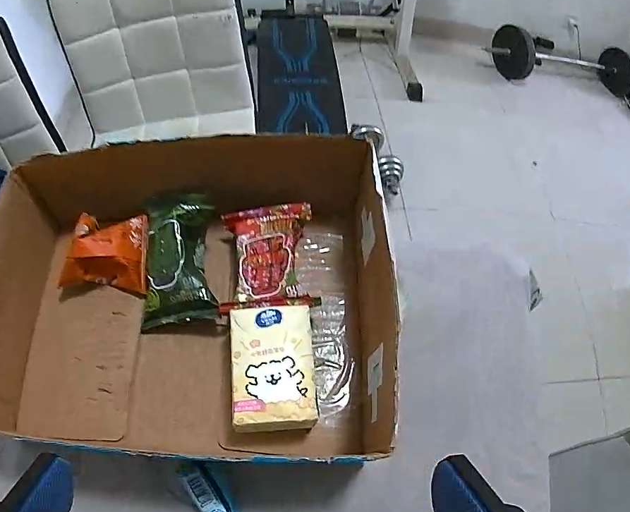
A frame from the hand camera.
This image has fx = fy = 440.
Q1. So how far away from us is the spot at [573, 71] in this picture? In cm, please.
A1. About 204 cm.

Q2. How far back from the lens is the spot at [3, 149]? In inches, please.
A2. About 33 in.

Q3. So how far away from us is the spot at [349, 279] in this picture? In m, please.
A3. About 0.41 m.

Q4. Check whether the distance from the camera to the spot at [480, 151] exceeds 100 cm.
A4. Yes.

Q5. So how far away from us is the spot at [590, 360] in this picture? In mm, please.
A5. About 1140 mm.

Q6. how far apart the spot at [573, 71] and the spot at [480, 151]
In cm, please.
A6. About 123 cm.

